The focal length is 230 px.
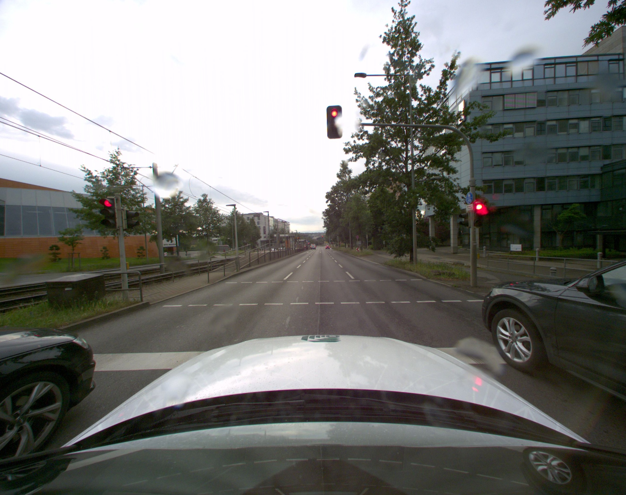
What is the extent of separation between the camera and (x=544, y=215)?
2942 cm

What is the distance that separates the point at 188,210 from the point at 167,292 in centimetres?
3913

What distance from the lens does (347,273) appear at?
1318 centimetres

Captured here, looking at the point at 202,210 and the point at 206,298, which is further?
the point at 202,210

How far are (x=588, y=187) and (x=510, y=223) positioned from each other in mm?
8798

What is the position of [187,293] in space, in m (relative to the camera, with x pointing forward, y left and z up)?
(8.33, 4.64, -1.64)

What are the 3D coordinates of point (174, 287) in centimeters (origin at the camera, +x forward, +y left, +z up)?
(939, 574, -166)

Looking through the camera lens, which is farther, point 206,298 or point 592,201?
point 592,201

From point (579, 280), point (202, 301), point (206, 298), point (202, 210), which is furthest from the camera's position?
point (202, 210)

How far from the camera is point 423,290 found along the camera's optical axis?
25.7ft

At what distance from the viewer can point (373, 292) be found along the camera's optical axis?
7.83 metres

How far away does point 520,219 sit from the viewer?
2987cm

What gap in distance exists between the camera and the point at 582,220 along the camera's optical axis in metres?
29.3

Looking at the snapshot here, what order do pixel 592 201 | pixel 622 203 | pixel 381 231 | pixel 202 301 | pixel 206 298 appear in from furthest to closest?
pixel 381 231, pixel 592 201, pixel 622 203, pixel 206 298, pixel 202 301

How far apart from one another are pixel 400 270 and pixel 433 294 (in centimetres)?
695

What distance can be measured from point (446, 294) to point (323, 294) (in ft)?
12.5

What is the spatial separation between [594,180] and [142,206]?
63.5 m

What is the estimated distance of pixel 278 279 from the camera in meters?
11.5

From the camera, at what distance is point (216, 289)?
897 centimetres

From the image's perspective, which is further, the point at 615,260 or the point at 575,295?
the point at 575,295

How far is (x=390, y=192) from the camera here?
15.3 m

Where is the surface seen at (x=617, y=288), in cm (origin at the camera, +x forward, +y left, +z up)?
(197, -253, -36)

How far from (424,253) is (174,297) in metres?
34.6
